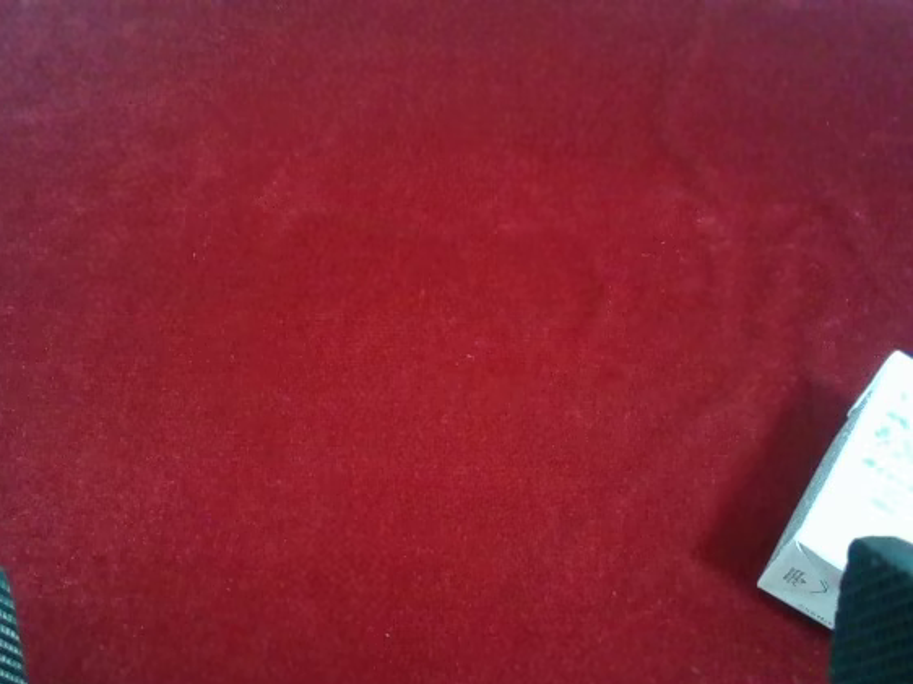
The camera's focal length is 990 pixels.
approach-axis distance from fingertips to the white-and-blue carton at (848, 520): 8.4 in.
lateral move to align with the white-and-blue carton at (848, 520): Right: 6.4 in.
